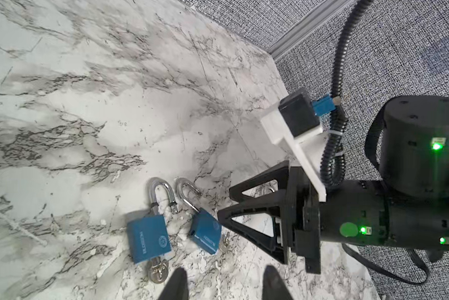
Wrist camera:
State whether the padlock @ (203, 228) appears left or right of the gripper.
For the padlock @ (203, 228), it's left.
How far must I push the gripper forward so the fingertips line up with the padlock @ (203, 228)?
Around 0.152 m forward.
